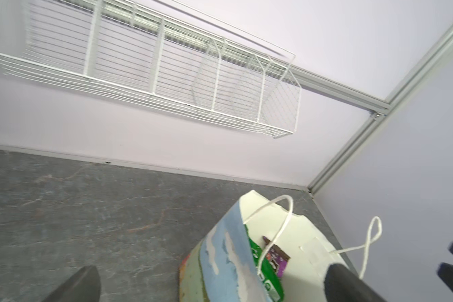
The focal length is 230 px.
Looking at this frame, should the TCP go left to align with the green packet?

No.

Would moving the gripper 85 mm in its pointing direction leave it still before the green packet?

Yes.

